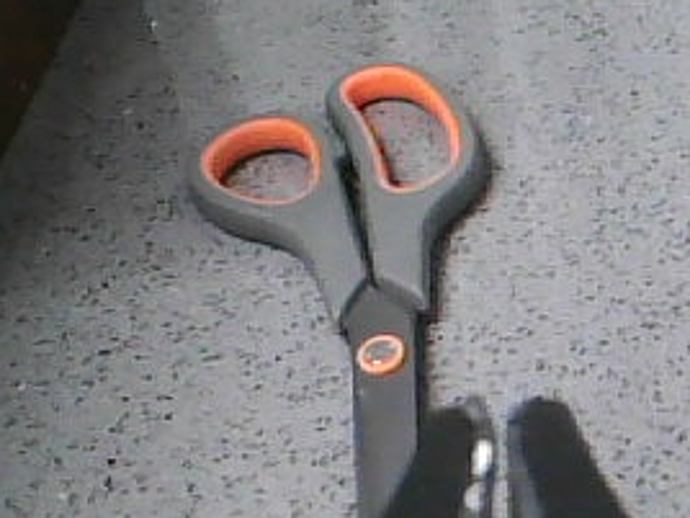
Question: does the spot at (x=196, y=150) sit further than 20 centimetres away from the lens
A. No
B. Yes
Answer: B

Question: closer one? the spot at (x=78, y=81) / the spot at (x=14, y=398)
A. the spot at (x=14, y=398)
B. the spot at (x=78, y=81)
Answer: A

Question: Tell me whether the spot at (x=333, y=246) is closer to the camera than the spot at (x=606, y=405).
A. Yes
B. No
Answer: B

Question: Answer this for the image: the spot at (x=333, y=331) closer to the camera than the spot at (x=688, y=444)?
A. Yes
B. No
Answer: B

Question: How far would I have to move to get from the spot at (x=14, y=398) to the spot at (x=688, y=444) in a straight line?
A. 9 centimetres
B. 16 centimetres
Answer: B

Question: What's the 3D distance the spot at (x=333, y=331) to the spot at (x=78, y=81)?
A. 8 centimetres
B. 16 centimetres
Answer: B

